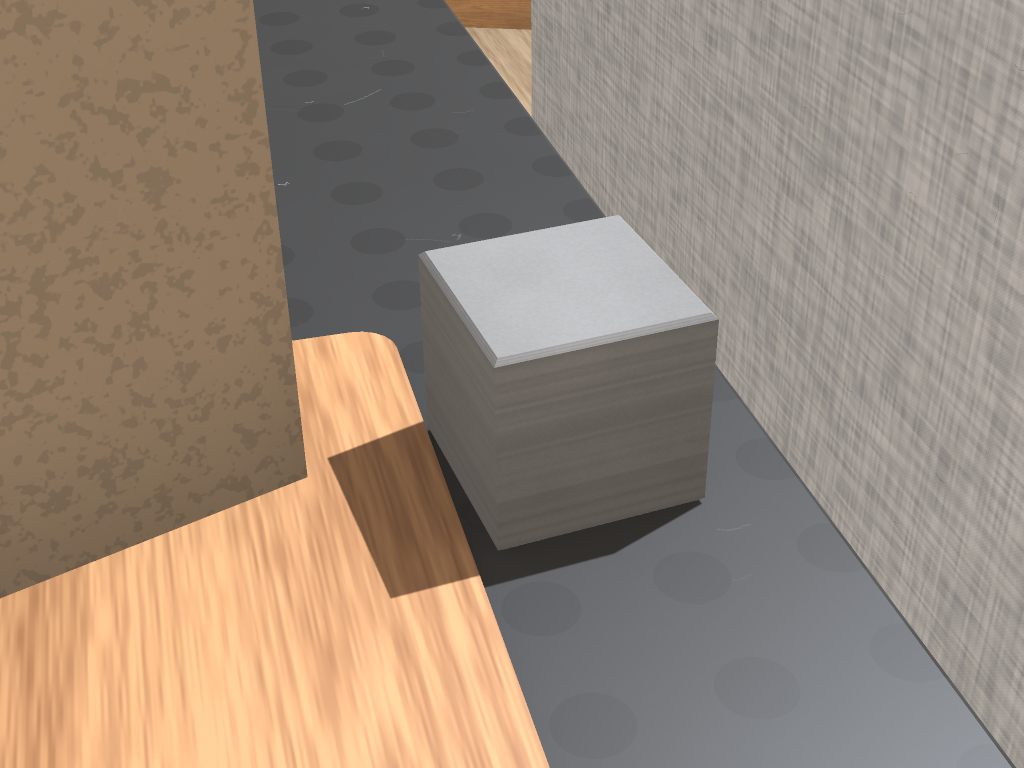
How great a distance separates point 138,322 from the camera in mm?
256

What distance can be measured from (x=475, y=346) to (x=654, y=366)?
1.33 inches

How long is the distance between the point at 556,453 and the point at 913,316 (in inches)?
18.64

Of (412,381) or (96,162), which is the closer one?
(96,162)

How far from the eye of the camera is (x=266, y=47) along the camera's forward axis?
19.91 inches

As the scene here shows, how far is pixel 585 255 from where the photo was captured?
286 mm

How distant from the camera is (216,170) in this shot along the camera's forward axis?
0.251m

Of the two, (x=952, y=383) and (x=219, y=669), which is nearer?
(x=219, y=669)

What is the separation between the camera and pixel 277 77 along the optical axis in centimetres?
48.3

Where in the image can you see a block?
[566,377]

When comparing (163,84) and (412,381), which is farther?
(412,381)

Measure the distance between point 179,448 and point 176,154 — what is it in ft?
0.194

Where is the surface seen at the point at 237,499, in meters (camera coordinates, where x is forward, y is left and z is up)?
(0.288, 0.055, -0.023)

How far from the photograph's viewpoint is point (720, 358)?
960mm

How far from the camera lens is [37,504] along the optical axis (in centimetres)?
26.2

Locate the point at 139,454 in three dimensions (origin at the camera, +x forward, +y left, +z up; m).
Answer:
(0.269, 0.070, -0.013)

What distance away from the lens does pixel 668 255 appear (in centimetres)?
102.4

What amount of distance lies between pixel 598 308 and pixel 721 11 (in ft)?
2.102
